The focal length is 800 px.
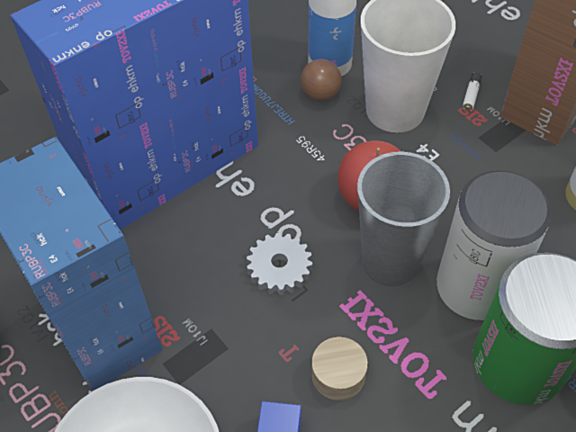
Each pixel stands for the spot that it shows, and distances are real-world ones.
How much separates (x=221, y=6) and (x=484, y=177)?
23.2 centimetres

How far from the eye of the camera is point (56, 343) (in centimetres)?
64.7

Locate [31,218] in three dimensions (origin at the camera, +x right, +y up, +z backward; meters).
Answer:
(-0.161, -0.001, -0.508)

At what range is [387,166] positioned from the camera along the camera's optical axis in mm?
621

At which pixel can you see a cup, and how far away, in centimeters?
[402, 73], 68.5 centimeters

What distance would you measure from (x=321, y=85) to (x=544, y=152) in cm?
21.8

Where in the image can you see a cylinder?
[338,368]

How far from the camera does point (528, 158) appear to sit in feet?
2.443

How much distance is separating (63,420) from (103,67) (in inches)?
10.06

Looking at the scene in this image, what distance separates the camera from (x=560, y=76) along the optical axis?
0.693 m

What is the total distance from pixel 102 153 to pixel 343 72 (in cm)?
28.5

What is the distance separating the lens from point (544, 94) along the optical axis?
0.718 meters

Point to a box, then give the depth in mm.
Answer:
(144, 92), 607 mm

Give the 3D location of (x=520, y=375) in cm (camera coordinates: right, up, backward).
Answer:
(16.6, -11.4, -56.8)

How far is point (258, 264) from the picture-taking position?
67.3cm

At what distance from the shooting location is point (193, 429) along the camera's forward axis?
0.594 meters

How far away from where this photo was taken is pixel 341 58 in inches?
30.94
